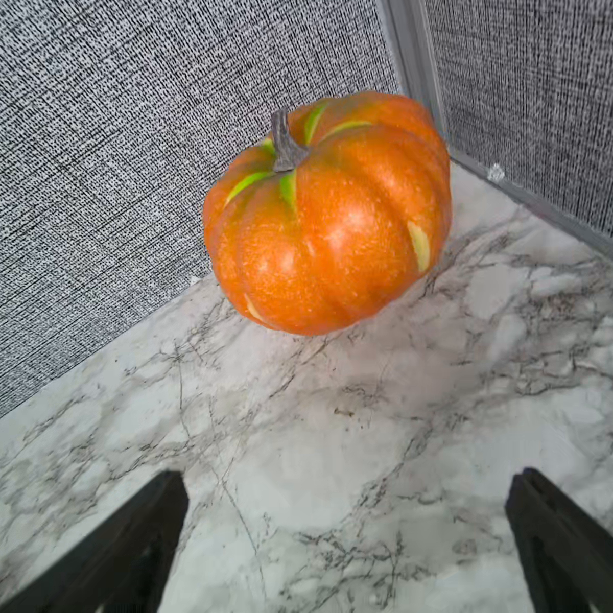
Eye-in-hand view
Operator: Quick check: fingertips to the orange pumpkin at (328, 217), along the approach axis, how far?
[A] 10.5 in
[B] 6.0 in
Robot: B
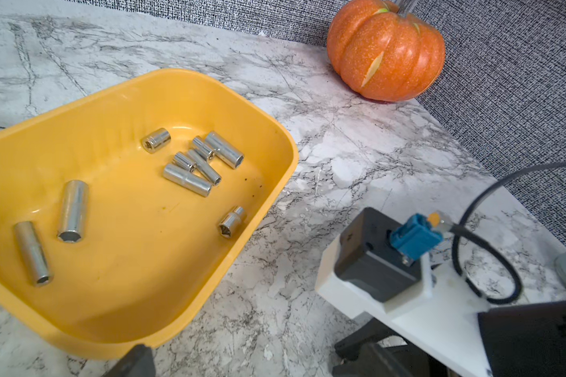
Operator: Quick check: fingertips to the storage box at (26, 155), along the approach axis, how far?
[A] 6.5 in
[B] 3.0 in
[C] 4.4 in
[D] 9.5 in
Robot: C
